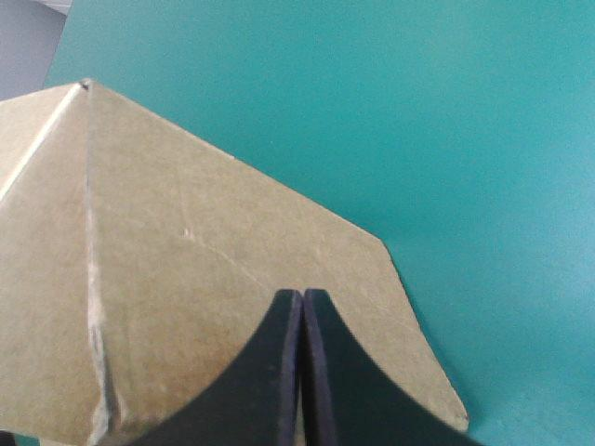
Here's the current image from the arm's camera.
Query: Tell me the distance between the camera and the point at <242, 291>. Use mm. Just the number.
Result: 142
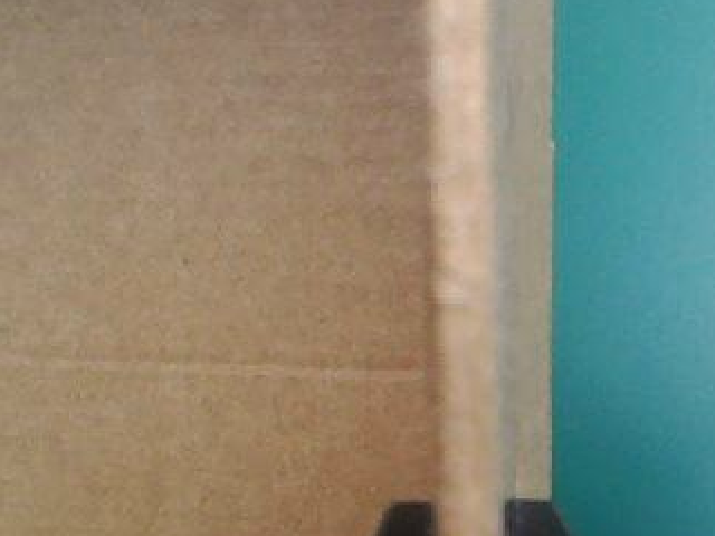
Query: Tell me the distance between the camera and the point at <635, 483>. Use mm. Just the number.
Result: 370
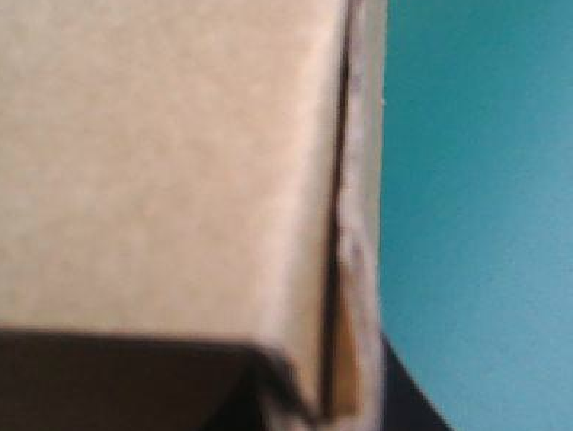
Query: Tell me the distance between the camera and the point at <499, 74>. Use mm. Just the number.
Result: 323
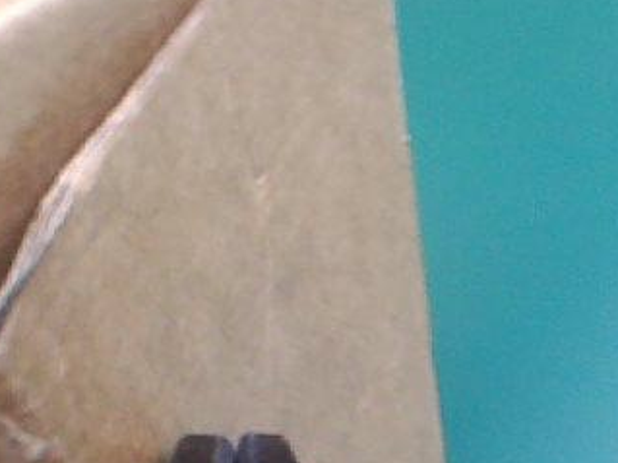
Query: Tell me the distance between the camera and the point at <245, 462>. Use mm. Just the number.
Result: 109
